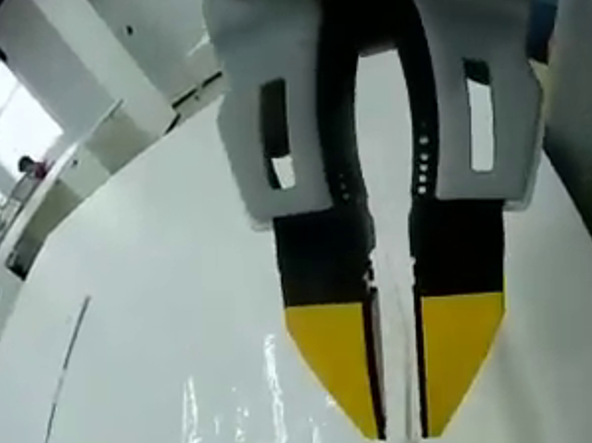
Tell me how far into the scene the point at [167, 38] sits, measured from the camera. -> About 466.6 cm.
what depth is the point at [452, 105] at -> Maybe 9.3 cm.
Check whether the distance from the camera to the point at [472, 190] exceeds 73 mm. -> Yes.
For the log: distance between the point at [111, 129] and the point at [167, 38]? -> I'd say 145.2 cm.
